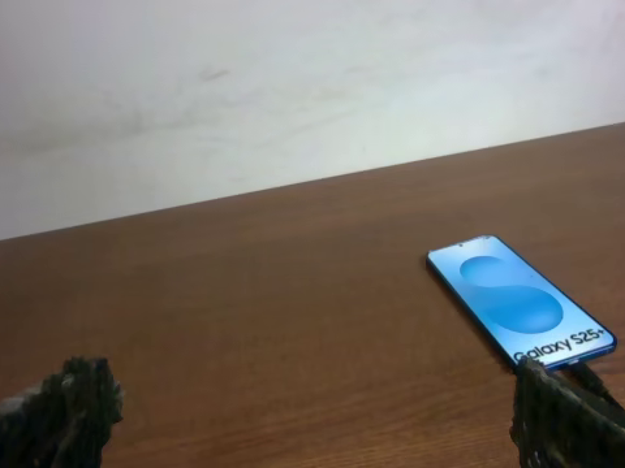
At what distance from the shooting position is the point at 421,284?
1.258 ft

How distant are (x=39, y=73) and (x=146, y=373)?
41.3 cm

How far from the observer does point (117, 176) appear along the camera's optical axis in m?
0.60

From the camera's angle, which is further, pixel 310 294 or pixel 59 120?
pixel 59 120

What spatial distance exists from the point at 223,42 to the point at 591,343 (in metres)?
0.50

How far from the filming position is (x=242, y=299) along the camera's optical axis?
1.341 feet

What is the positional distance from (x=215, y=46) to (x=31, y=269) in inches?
14.23

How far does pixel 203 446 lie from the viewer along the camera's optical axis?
278mm

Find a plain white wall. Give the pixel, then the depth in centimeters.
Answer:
(231,90), 55.6 centimeters

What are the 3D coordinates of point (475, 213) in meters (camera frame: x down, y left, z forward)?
(-0.023, -0.185, 0.474)

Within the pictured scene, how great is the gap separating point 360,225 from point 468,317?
0.619 ft

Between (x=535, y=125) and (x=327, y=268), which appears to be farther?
(x=535, y=125)

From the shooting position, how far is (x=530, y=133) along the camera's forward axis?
627 mm

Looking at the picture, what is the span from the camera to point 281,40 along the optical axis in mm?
533

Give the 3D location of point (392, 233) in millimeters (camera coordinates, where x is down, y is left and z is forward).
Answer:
(-1, -89, 467)

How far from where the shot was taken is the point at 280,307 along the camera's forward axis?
0.39 meters

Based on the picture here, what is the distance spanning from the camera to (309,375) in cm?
31.4

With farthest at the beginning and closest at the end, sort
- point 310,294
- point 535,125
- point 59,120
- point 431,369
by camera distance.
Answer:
point 535,125 > point 59,120 > point 310,294 > point 431,369
